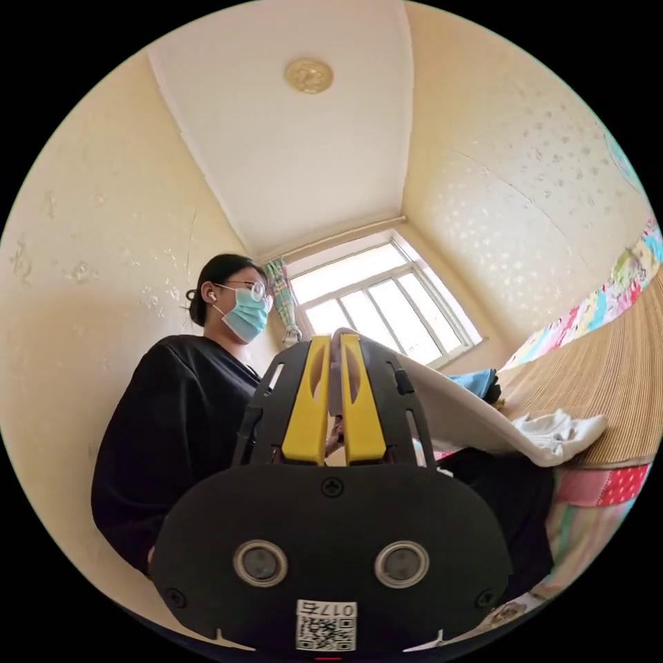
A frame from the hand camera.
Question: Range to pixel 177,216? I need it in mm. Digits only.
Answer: 829

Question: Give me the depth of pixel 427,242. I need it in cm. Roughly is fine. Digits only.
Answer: 260

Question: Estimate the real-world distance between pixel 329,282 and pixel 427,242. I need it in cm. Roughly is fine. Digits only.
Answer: 169

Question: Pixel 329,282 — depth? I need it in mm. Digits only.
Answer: 2930

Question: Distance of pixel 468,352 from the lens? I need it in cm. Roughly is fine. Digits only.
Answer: 194

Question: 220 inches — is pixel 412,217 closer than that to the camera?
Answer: yes

